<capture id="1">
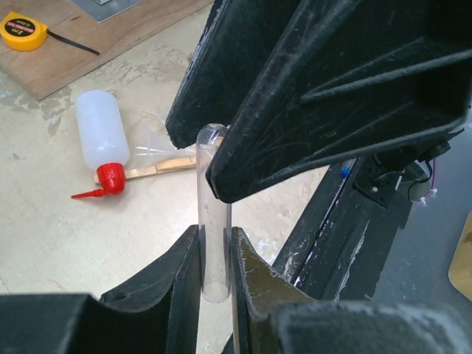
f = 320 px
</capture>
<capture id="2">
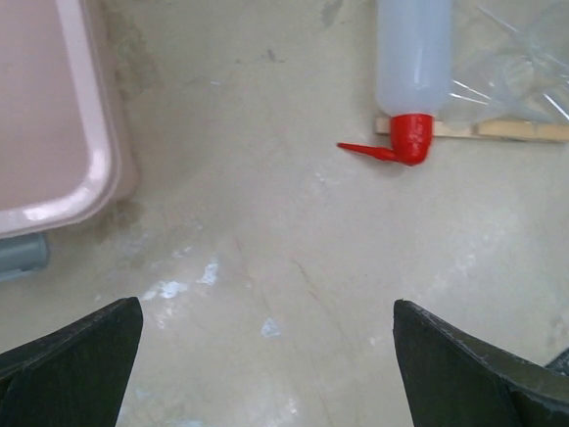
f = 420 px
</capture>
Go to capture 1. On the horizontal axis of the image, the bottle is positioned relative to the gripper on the left.
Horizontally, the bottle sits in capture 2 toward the right.
